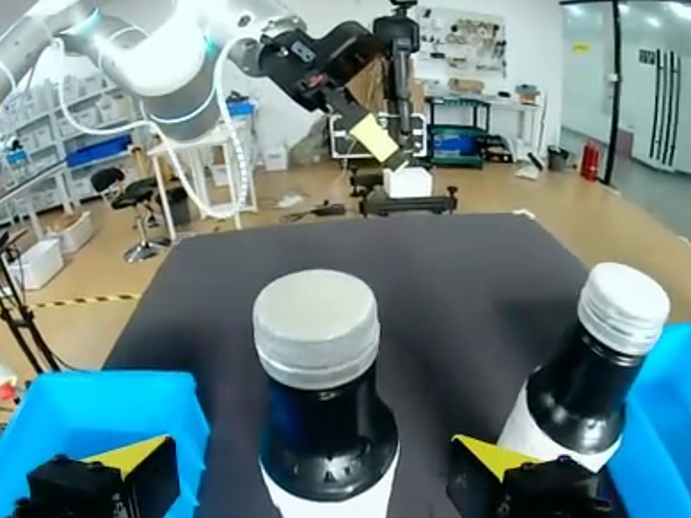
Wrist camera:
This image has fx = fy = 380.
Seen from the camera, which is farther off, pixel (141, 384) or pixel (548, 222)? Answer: Looks like pixel (548, 222).
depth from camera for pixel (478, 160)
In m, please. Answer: 3.79 m.
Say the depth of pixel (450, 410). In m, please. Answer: Looks like 0.30 m.
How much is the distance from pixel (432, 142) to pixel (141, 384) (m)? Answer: My estimate is 3.98 m.
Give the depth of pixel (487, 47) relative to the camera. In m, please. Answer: Roughly 3.80 m from the viewpoint.
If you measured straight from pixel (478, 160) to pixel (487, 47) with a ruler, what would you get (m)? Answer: Roughly 1.56 m in a straight line.
